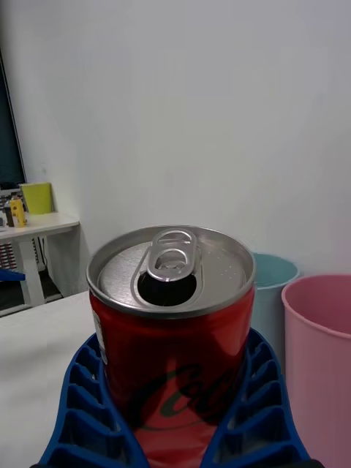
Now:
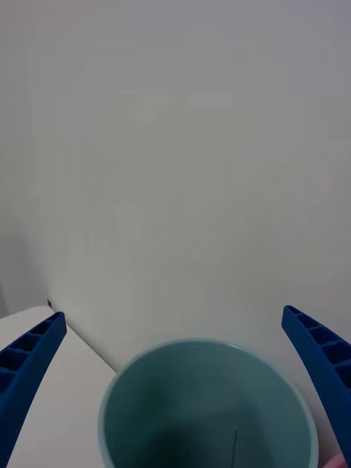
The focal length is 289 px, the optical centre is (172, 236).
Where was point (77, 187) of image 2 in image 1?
[163, 184]
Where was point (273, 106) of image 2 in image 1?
[274, 121]
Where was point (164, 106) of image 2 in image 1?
[219, 127]
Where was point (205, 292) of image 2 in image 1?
[248, 231]
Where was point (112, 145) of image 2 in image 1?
[188, 153]
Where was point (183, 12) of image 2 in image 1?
[226, 78]
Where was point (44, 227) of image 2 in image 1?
[137, 218]
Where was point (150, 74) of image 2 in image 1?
[210, 111]
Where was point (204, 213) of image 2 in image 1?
[245, 183]
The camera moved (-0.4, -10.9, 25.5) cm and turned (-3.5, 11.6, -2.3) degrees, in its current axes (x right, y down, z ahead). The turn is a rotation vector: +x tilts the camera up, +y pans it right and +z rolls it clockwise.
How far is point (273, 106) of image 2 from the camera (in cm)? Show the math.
Same point in image 1: (274, 121)
Lens distortion: small
With the camera's turn undone = (274, 121) rotated by (3.5, -11.6, 2.3) degrees = (218, 109)
Disparity in x = 218 − 273 = -55 px
Pixels from centre = 218 − 172 = 46 px
Depth = (focal length × move right − pixels from centre × move ahead) / disparity = (289 × (-0.4) − 46 × 25.5) / (-55) = (-115.6 − 1173) / (-55) = -1288.6 / (-55) = 23.4 cm
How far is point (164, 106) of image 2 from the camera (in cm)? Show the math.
Same point in image 1: (219, 127)
Lens distortion: small
With the camera's turn undone = (219, 127) rotated by (3.5, -11.6, 2.3) degrees = (165, 109)
Disparity in y = 109 − 106 = 3 px, too small to triangulate
Estimated depth ≈ 33.0 cm
